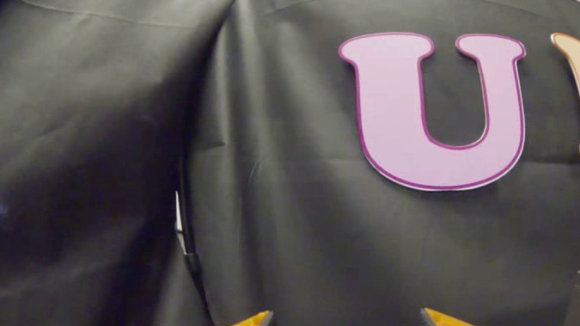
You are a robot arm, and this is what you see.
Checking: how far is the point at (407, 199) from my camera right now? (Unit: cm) approx. 38.1 cm
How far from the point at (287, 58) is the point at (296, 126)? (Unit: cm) approx. 14.8 cm
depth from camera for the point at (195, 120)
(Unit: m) approx. 0.427 m
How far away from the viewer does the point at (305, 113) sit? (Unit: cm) approx. 44.1 cm
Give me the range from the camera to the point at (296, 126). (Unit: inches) approx. 17.4 in
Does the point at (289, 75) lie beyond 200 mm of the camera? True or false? true
